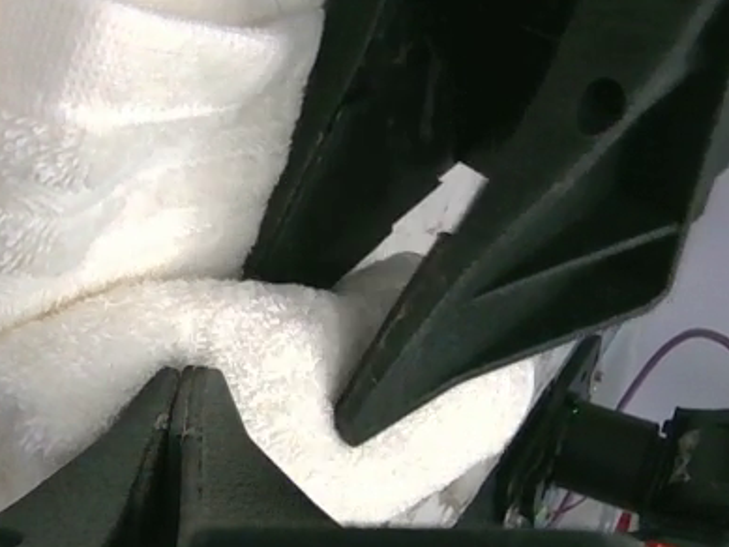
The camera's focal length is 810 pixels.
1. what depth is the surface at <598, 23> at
About 0.142 meters.
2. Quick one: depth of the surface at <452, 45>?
About 0.184 meters.
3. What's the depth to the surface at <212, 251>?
About 0.160 meters.
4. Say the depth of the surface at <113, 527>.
About 0.073 meters.
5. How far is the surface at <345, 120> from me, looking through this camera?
About 0.172 meters.
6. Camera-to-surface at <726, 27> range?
About 0.143 meters.
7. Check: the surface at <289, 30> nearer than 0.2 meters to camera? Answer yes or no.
Yes.
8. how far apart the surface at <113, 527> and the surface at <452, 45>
About 0.140 meters.
